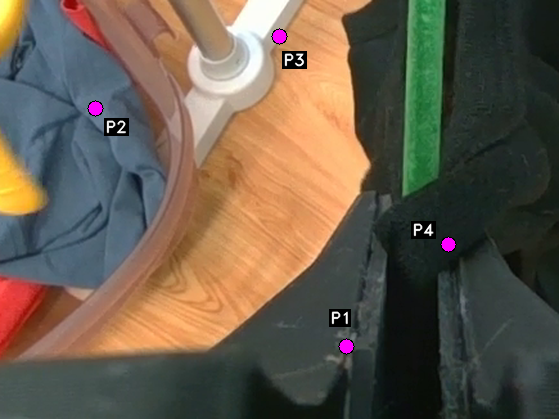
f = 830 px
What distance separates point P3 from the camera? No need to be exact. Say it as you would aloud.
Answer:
Sixty-three centimetres
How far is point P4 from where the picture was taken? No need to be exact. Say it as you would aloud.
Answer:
Eleven centimetres
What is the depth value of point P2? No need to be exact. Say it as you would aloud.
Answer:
Fifty-six centimetres
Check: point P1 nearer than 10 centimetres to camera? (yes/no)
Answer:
Yes
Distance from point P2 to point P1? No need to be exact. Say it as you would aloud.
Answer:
Fifty centimetres
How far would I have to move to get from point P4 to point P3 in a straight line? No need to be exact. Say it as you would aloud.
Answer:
Fifty-three centimetres
